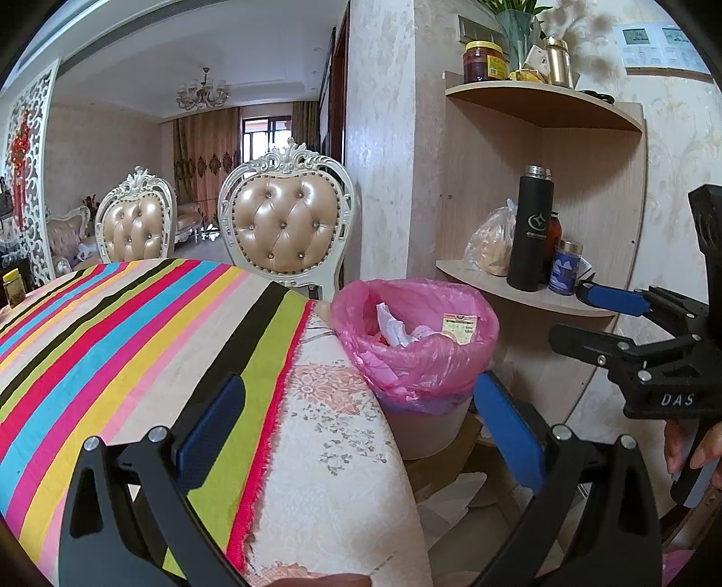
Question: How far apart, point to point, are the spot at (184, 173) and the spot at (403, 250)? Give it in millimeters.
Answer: Approximately 5645 millimeters.

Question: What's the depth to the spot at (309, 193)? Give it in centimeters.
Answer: Estimated at 97.4 centimeters.

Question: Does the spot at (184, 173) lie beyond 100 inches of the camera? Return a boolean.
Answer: True

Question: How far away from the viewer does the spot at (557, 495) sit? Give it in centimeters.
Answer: Close to 3.9 centimeters.

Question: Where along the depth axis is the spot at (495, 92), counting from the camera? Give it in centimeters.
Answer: Around 34.2 centimeters.

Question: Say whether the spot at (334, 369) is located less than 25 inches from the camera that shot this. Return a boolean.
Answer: True

